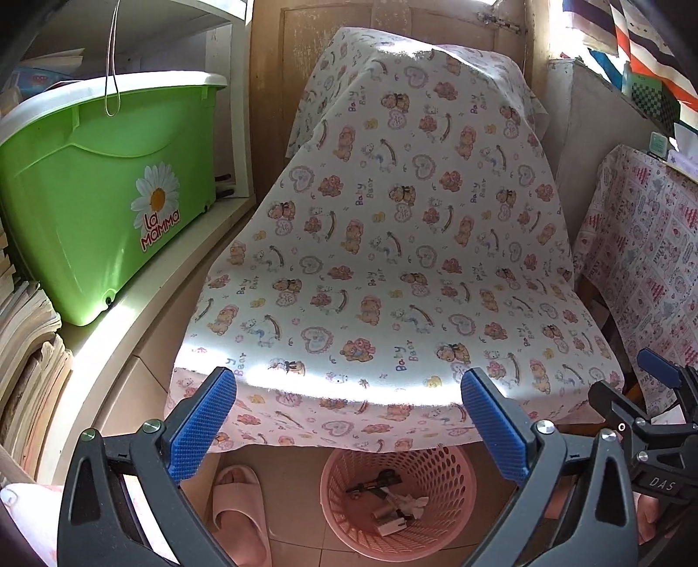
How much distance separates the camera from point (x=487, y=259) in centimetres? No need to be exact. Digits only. 39
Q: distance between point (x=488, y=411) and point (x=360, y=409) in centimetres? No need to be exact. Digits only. 16
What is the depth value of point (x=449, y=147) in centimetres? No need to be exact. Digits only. 31
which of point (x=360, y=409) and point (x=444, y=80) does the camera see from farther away point (x=444, y=80)
